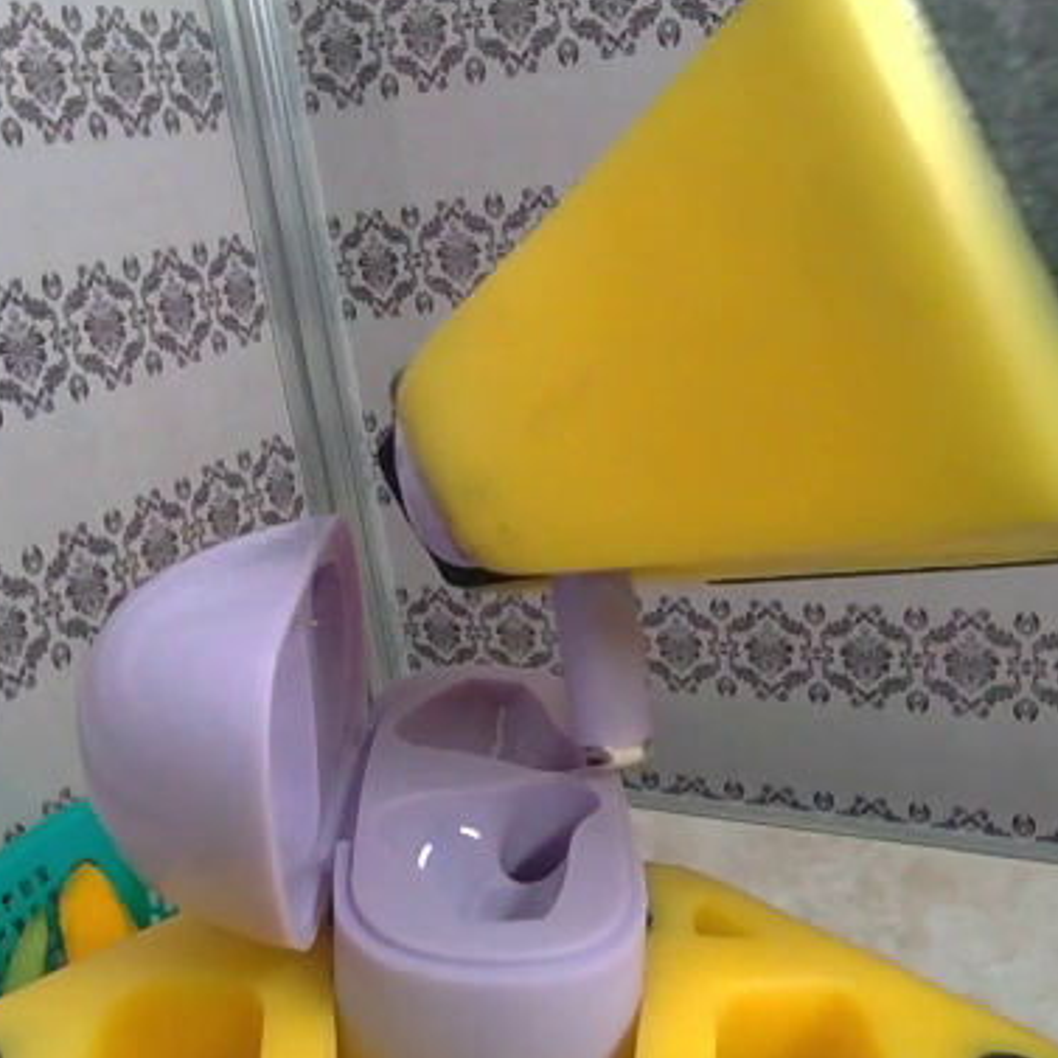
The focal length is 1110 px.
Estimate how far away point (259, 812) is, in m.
0.064
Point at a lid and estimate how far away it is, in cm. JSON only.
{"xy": [225, 677], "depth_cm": 6.6}
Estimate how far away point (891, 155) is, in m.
0.054
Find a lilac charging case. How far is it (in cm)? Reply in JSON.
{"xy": [444, 815], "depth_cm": 7.5}
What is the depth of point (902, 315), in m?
0.055
